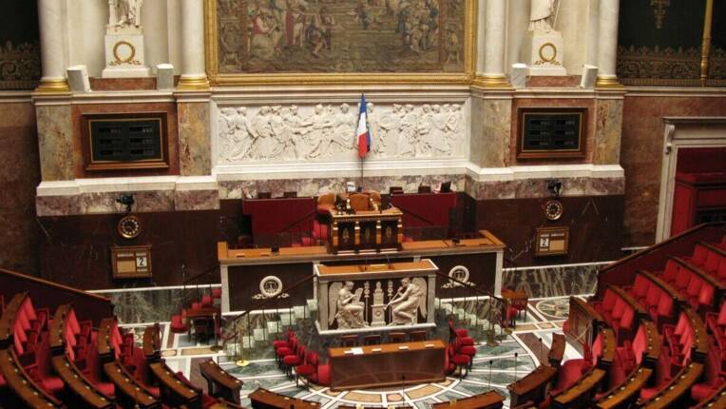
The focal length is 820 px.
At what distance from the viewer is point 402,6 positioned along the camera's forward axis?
15.6 metres

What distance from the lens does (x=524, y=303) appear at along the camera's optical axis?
14.3 m

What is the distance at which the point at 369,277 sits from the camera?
1270cm

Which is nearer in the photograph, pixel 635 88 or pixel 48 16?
pixel 48 16

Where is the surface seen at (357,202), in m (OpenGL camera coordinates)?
(-0.09, 0.04, -14.41)

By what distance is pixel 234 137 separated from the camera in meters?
15.1

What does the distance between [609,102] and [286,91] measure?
6.19m

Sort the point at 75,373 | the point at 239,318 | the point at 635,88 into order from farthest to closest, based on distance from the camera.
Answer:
the point at 635,88
the point at 239,318
the point at 75,373

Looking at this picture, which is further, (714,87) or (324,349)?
(714,87)

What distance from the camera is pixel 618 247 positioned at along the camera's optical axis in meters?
16.1

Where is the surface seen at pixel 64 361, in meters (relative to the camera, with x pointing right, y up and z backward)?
(-3.45, -1.82, -9.42)

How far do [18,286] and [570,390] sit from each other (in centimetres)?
797

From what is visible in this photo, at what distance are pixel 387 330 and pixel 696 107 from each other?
8.46 meters

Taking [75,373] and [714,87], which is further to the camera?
[714,87]

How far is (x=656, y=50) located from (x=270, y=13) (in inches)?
303

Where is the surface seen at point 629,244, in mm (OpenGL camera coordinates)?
(5579, -845, -17062)

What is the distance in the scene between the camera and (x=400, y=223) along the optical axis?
13.9 meters

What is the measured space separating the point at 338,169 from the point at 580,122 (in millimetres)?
4762

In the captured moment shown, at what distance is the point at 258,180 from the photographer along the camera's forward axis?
599 inches

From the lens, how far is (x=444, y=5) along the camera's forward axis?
15.7 meters

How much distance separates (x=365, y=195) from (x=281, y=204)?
1569 mm

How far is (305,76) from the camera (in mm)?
15312

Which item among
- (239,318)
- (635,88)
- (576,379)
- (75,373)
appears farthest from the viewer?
(635,88)
